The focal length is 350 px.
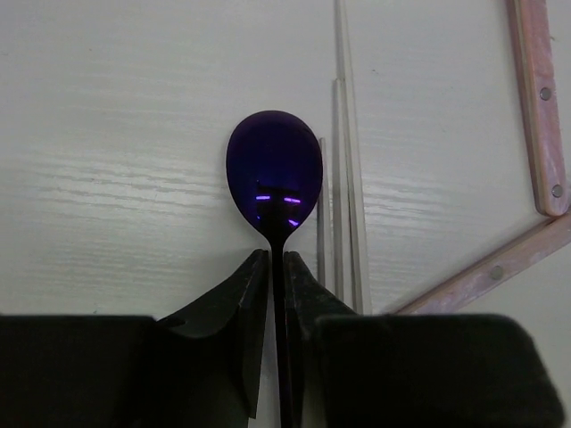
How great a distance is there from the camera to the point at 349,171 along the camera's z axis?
0.498 ft

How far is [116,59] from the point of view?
0.451 feet

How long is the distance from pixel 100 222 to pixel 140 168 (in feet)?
0.087

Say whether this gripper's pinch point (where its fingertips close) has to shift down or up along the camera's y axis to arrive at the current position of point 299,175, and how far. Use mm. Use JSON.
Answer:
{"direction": "up", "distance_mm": 33}

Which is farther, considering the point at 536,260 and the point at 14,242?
the point at 536,260

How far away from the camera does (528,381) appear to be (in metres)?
0.030

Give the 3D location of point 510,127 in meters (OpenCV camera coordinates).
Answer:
(0.105, -0.044, 0.164)

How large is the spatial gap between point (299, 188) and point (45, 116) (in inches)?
4.03

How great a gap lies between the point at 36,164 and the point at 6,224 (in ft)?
0.083

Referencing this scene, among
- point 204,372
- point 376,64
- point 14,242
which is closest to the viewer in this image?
point 204,372

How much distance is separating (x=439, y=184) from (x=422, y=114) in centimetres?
3.2

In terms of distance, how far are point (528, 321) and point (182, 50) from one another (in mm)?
200

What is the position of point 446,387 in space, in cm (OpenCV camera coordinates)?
(1.4, 1.4, 3.0)

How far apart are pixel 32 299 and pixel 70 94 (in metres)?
0.081

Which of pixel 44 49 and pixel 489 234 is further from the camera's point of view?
pixel 489 234

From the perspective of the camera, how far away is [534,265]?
16.7cm

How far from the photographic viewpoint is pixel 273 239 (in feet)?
0.444

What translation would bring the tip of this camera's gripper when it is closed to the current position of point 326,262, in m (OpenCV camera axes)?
(0.023, 0.002, 0.001)

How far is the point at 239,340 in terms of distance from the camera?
0.082 meters

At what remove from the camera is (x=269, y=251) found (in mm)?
147

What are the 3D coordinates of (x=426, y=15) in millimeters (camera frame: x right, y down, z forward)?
(63, -92, 157)

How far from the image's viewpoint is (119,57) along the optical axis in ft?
0.451

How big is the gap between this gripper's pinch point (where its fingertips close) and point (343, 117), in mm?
67

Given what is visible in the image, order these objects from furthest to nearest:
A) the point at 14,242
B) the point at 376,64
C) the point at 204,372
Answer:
1. the point at 376,64
2. the point at 14,242
3. the point at 204,372

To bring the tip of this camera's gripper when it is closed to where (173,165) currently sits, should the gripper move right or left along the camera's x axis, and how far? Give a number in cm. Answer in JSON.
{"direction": "left", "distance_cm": 4.1}

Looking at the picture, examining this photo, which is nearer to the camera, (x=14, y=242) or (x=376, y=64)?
(x=14, y=242)

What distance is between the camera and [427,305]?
0.153 m
